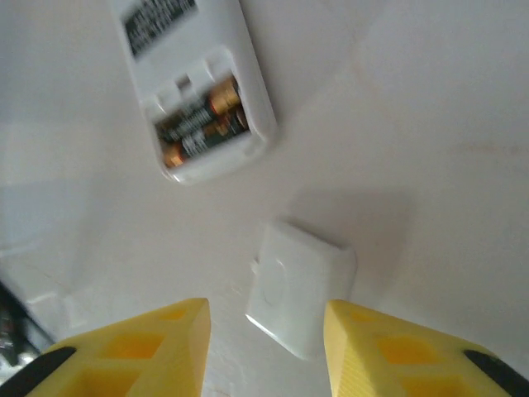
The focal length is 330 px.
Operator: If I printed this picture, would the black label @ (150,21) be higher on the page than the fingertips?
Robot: Yes.
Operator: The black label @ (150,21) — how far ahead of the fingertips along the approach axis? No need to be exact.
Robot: Moving straight along its axis, the tool tip reaches the level of the black label @ (150,21) after 7 cm.
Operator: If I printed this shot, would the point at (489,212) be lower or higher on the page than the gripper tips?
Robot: The point at (489,212) is higher in the shot.
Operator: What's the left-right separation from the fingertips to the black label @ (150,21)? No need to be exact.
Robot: The lateral shift required before the jaws line up with the black label @ (150,21) is 4 cm left.
